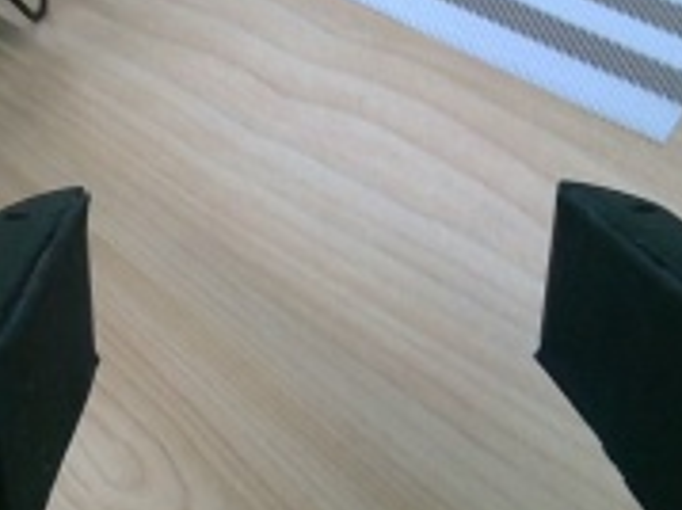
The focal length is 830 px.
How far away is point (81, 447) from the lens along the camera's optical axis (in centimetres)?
21.0

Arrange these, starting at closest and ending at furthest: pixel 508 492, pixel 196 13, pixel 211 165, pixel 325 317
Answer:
pixel 508 492 < pixel 325 317 < pixel 211 165 < pixel 196 13

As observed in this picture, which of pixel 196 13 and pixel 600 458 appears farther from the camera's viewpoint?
pixel 196 13

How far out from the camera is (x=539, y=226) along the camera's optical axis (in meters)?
0.228

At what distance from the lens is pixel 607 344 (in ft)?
0.299

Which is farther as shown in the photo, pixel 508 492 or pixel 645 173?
pixel 645 173

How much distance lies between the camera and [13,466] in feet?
0.233

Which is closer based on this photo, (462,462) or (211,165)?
(462,462)

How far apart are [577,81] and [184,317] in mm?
131

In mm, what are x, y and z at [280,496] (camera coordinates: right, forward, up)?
(-15, 203, -57)

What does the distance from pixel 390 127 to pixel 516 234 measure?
0.048 metres

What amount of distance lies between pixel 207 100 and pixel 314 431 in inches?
4.20

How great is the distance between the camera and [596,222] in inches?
3.60

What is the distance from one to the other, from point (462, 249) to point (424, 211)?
15mm

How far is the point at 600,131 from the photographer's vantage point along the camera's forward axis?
0.239 metres

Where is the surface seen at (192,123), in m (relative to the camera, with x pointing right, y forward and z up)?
(-0.046, 0.249, 0.040)

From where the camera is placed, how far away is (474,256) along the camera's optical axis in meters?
0.225

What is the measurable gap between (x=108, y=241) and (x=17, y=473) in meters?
0.167

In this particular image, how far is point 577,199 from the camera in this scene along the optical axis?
96mm

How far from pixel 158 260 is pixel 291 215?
0.130ft

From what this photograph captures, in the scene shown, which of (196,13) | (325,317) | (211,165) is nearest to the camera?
(325,317)

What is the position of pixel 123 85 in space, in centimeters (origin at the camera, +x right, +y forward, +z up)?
(-7.0, 25.7, 5.4)

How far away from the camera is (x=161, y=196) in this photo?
23.9cm
